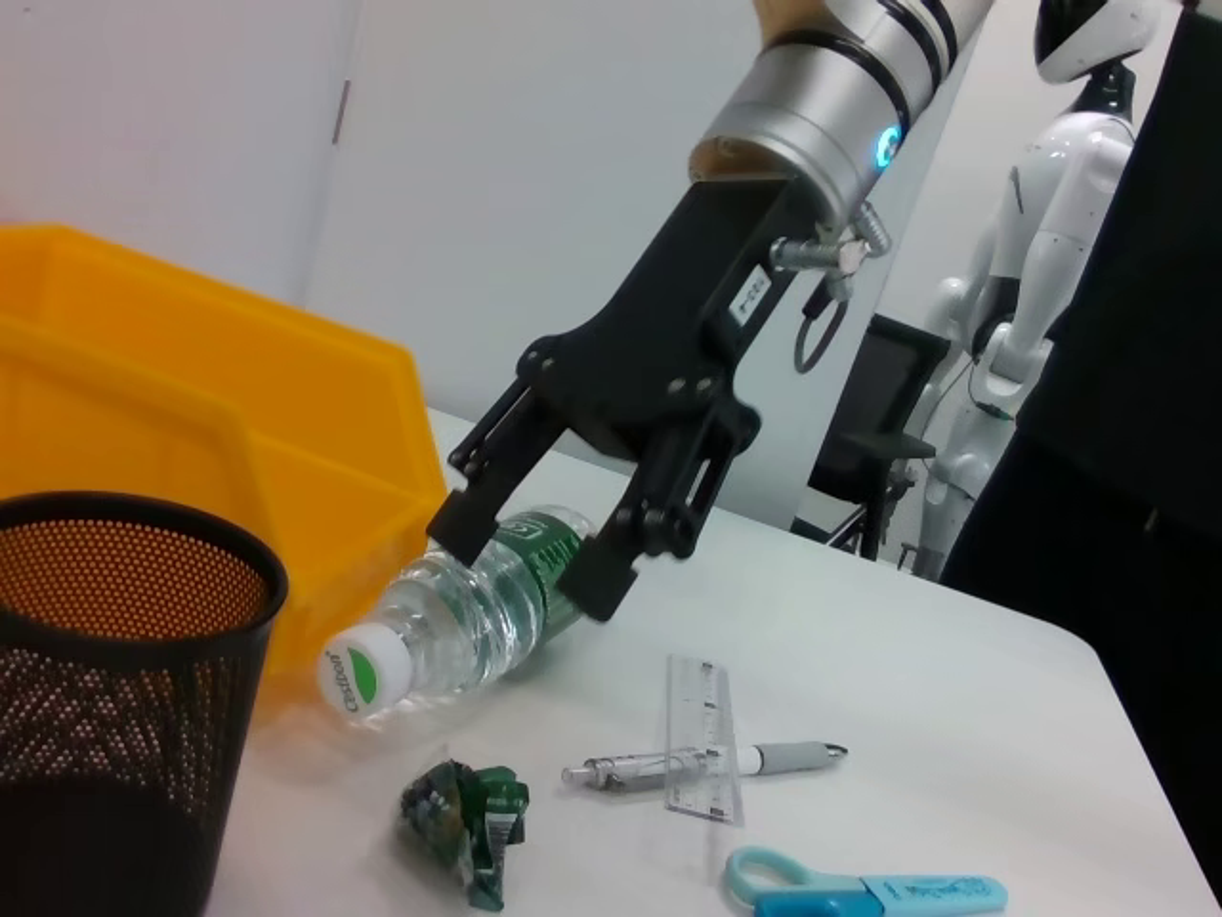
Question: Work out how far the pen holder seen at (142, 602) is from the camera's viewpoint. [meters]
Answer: 0.342 meters

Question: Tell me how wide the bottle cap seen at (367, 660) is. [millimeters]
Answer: 33 millimeters

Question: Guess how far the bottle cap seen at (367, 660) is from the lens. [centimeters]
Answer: 41.3 centimeters

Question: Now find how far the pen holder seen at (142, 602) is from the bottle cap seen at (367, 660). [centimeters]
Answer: 9.3 centimeters

